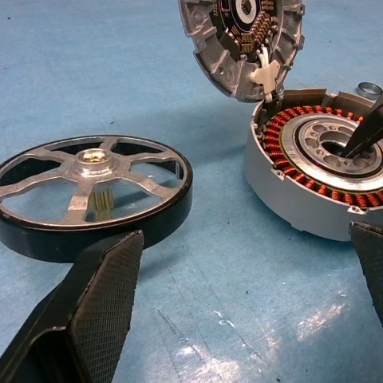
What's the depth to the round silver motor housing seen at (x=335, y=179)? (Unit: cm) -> Approx. 14.0 cm
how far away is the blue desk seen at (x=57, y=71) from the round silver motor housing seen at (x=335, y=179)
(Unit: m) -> Approx. 0.204 m
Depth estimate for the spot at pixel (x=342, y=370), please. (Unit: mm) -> Approx. 111 mm
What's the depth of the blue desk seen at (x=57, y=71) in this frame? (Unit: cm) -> Approx. 23.3 cm
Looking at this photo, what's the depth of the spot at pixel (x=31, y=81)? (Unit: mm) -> Approx. 222 mm
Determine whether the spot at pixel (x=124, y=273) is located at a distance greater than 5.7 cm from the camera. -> Yes
